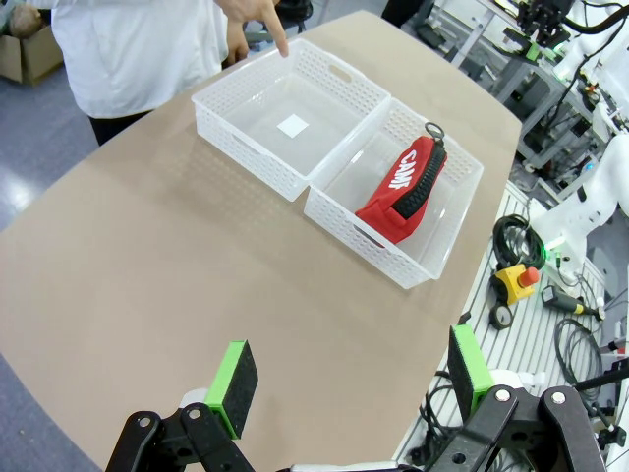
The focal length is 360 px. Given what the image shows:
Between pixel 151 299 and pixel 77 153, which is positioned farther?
pixel 77 153

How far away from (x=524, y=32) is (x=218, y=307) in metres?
0.74

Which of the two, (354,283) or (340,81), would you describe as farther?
(340,81)

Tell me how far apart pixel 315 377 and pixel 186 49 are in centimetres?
60.2

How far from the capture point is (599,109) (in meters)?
1.60

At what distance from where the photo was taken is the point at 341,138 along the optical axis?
0.62 m

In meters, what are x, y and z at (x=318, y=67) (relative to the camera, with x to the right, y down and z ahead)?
(0.004, -0.338, 0.638)

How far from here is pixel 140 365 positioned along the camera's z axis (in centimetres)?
36.0

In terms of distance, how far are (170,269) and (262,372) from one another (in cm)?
17.1

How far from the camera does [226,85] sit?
1.681 feet

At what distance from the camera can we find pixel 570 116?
6.427 ft

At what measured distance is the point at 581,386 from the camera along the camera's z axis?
1.886 ft

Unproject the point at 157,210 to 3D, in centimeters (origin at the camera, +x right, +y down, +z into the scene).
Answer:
(-21.6, -4.2, 45.2)

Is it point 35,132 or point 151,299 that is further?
point 35,132

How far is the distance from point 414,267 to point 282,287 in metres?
0.17

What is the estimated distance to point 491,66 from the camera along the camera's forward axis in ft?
9.02

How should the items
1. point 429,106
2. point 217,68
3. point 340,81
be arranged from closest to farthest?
1. point 340,81
2. point 217,68
3. point 429,106

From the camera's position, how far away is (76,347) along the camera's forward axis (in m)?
0.34

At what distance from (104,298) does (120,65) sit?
0.41m

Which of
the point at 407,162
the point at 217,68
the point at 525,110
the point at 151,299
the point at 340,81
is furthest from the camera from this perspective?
the point at 525,110

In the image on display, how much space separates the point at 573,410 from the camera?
7.2 centimetres

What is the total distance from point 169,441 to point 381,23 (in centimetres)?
112.6

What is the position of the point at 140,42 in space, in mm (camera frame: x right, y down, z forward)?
(-304, -343, 496)
